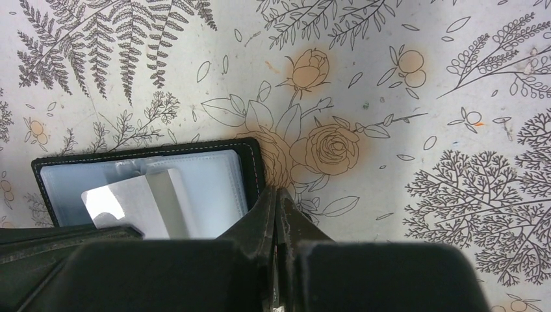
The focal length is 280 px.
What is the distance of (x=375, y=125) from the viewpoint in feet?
0.43

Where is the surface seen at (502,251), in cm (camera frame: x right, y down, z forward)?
(10.7, 4.4, 13.2)

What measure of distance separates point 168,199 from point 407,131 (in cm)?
13.2

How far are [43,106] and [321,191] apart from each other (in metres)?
0.18

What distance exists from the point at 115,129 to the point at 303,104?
115 millimetres

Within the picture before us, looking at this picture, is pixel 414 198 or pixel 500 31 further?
pixel 414 198

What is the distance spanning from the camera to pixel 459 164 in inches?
5.03

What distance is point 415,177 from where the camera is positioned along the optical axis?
13.4cm

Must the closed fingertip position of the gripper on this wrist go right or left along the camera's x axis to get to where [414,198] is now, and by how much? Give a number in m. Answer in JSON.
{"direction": "right", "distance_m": 0.067}

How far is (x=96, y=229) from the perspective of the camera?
160 millimetres

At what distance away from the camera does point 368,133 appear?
134 mm

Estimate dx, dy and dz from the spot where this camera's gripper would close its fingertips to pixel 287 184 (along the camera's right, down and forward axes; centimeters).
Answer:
(0.6, -0.5, 0.1)

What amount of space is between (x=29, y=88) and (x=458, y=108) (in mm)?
245

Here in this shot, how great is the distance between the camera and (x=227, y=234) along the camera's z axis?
85 mm

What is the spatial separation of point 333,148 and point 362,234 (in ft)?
0.16

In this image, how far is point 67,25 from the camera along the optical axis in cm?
15.9

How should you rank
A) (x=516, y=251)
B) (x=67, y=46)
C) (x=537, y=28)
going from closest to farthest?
(x=537, y=28) → (x=516, y=251) → (x=67, y=46)

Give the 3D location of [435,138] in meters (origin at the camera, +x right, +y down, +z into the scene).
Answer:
(0.072, -0.010, 0.127)

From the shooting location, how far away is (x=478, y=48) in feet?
0.38

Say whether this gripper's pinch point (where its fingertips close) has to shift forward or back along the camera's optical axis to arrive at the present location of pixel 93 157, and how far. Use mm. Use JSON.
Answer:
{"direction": "forward", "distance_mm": 27}

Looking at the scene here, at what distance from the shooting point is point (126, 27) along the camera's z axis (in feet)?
0.49

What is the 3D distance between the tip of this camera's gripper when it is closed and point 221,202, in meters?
0.03

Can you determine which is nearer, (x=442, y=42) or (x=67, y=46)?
(x=442, y=42)

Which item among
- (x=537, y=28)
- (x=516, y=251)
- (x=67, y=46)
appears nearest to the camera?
(x=537, y=28)

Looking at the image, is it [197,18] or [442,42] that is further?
[197,18]

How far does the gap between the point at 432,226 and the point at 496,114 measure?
2.28 inches

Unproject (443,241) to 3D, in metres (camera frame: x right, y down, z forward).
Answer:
(0.082, 0.041, 0.138)
